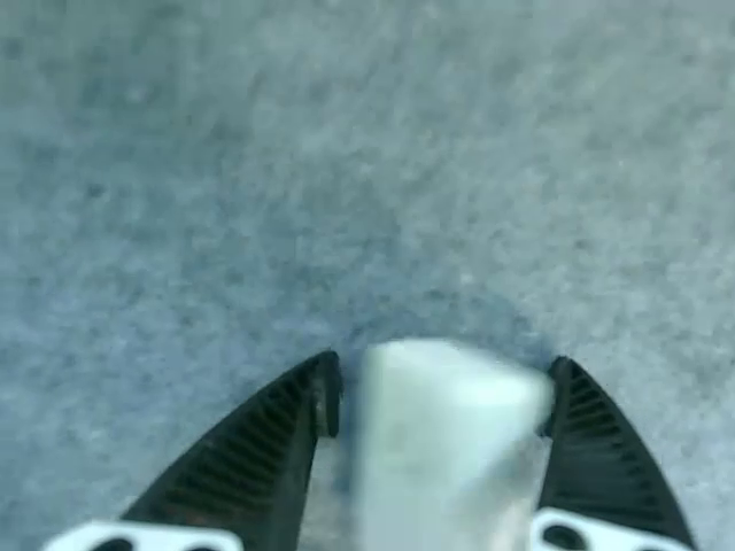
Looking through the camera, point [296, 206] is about 120mm away.
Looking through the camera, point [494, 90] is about 120mm away.
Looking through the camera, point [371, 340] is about 121mm away.
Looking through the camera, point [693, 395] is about 122mm away.
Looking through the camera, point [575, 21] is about 119mm away.
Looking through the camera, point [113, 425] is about 120mm away.
